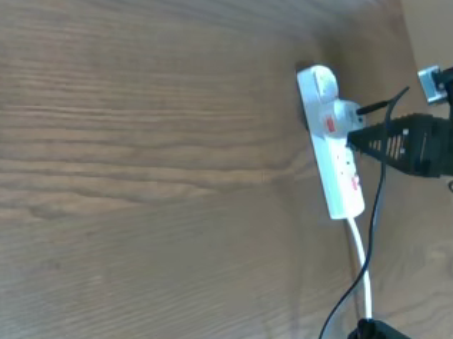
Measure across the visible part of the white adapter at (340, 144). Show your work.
Real span ≈ 20.3 cm
Edge pixels: (321, 66), (357, 214)
Apparent span = sqrt((357 - 321)^2 + (214 - 66)^2) = 152 px
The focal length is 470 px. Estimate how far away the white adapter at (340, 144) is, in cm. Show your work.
Distance = focal length * real span / apparent span = 470 * 20.3 / 152 = 62.8 cm
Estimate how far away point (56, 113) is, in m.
0.39
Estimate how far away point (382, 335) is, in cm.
8.8
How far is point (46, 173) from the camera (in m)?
0.37
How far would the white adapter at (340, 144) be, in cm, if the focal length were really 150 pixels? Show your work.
Distance = focal length * real span / apparent span = 150 * 20.3 / 152 = 20.0 cm
